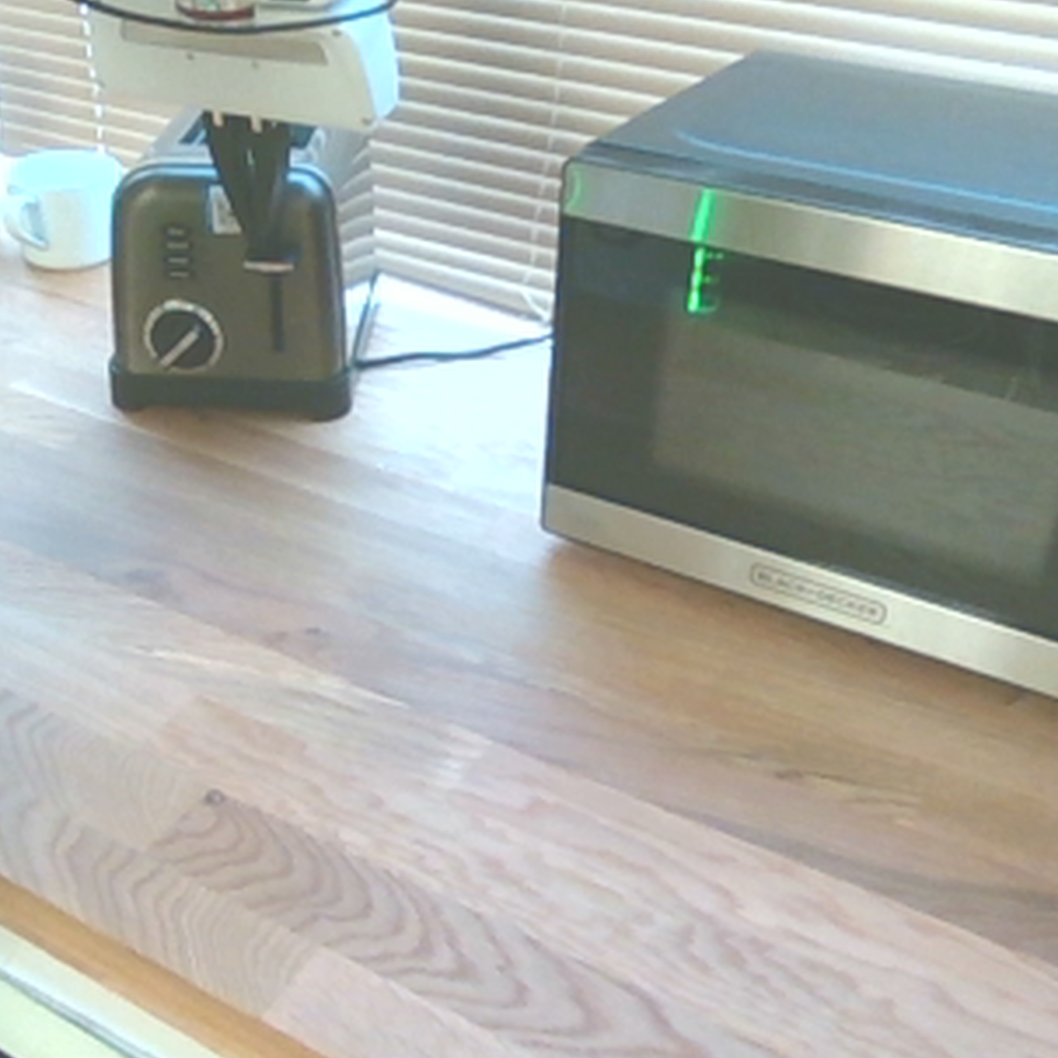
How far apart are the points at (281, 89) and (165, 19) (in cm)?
8.2
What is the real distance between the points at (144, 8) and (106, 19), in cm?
3.1
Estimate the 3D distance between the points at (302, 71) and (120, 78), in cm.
13.2
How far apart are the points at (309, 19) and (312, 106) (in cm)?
5.8
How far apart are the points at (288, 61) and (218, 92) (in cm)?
5.7
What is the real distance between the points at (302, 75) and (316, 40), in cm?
2.3
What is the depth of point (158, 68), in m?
0.839
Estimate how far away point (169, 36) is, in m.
0.825
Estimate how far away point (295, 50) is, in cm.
79.3
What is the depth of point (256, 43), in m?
0.801
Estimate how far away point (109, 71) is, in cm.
85.6
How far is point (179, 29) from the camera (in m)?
0.818
